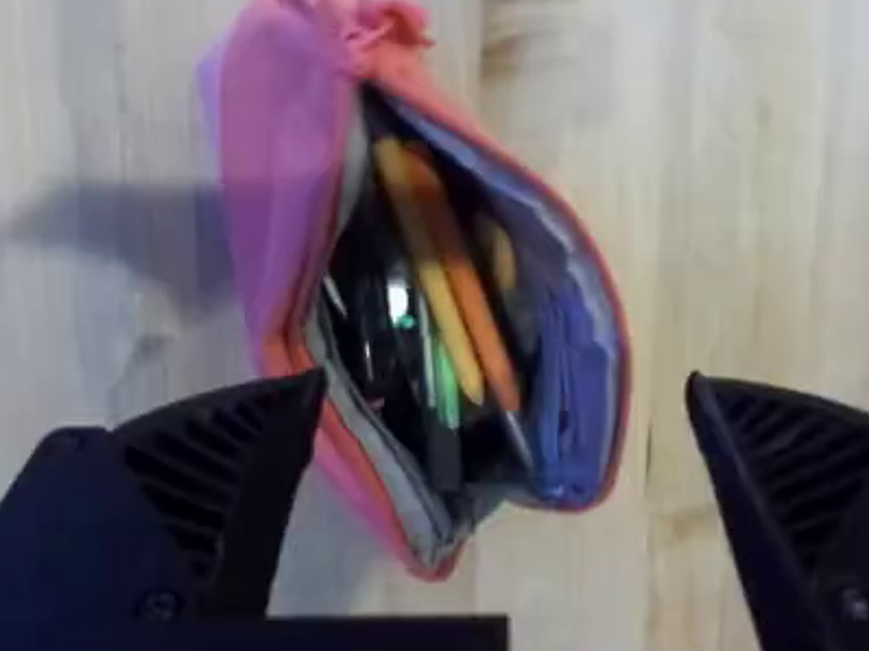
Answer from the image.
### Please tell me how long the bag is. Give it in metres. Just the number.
0.216

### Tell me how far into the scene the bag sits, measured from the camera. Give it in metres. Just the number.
0.241

